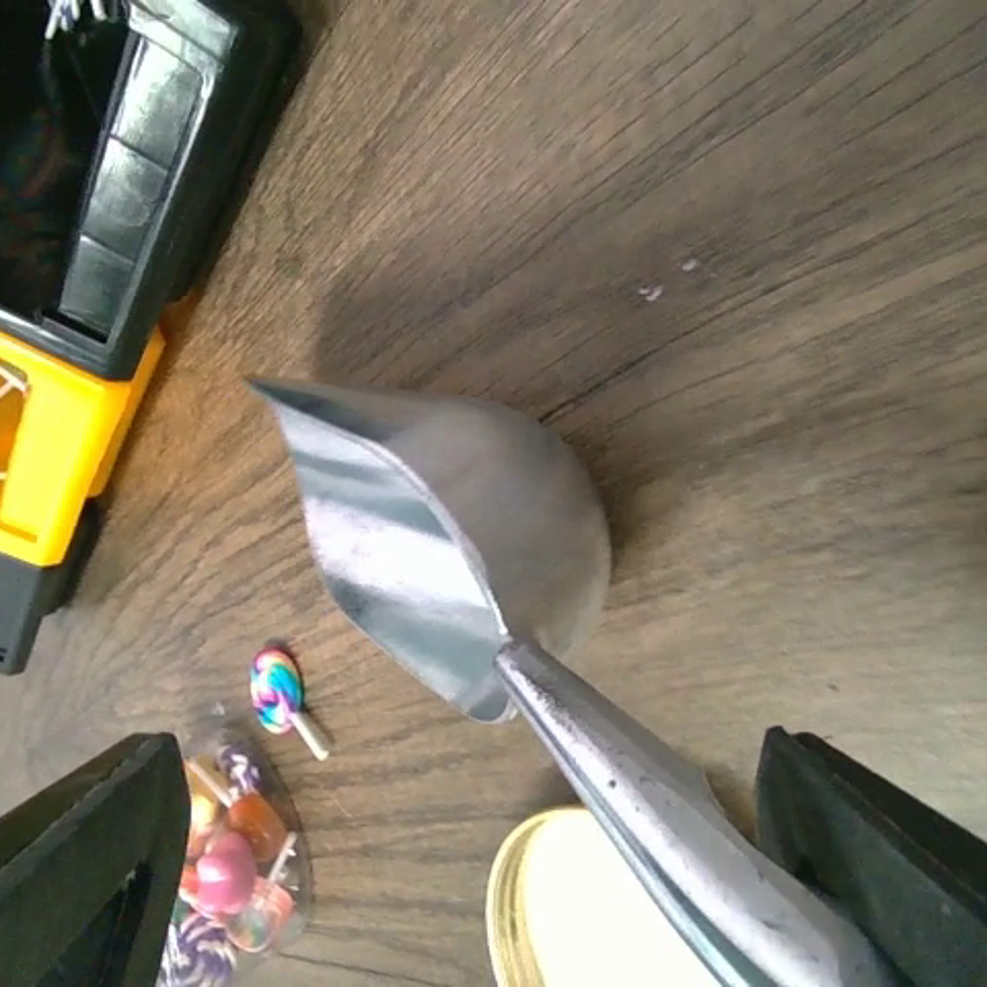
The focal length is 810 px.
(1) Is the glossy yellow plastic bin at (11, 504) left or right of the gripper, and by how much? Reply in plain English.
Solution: Around 17.7 centimeters to the left.
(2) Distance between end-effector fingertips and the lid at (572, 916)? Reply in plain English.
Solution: My estimate: 10.4 centimeters.
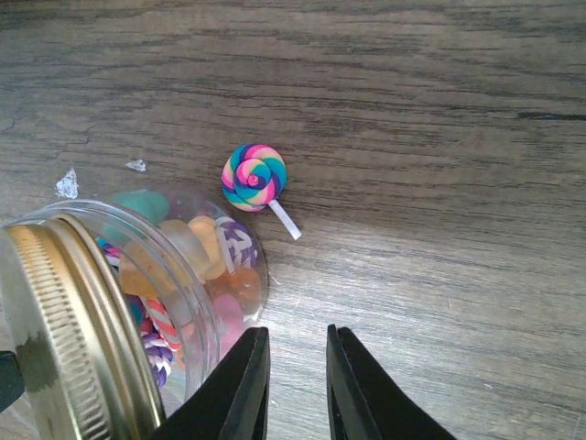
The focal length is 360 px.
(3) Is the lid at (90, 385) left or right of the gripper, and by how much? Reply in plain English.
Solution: Around 4.2 centimeters to the left.
